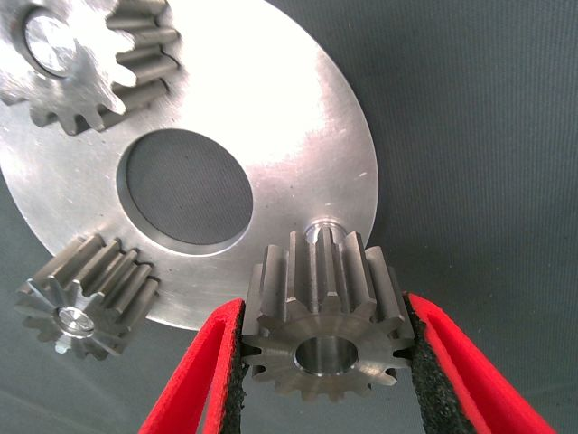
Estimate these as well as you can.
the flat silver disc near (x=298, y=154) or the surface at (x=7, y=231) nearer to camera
The flat silver disc near (x=298, y=154) is the nearer one.
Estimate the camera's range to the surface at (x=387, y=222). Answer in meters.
It's about 0.129 meters away.
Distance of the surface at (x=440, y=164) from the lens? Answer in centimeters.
That's 11.7 centimeters.
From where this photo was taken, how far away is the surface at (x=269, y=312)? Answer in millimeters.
Its depth is about 78 millimeters.
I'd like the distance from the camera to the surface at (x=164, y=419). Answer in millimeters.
61 millimeters.
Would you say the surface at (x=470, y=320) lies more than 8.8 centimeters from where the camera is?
Yes.
